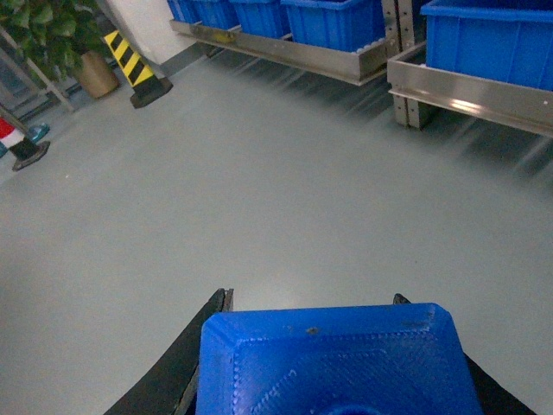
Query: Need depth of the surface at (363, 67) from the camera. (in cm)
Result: 126.5 centimetres.
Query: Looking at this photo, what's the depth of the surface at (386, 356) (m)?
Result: 0.061 metres.
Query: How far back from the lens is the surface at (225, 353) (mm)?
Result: 60 millimetres.
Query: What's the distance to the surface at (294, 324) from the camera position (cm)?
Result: 6.5 centimetres.
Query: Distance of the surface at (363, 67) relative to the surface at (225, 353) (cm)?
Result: 136.4 centimetres.
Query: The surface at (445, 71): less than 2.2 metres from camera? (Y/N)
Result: Y.
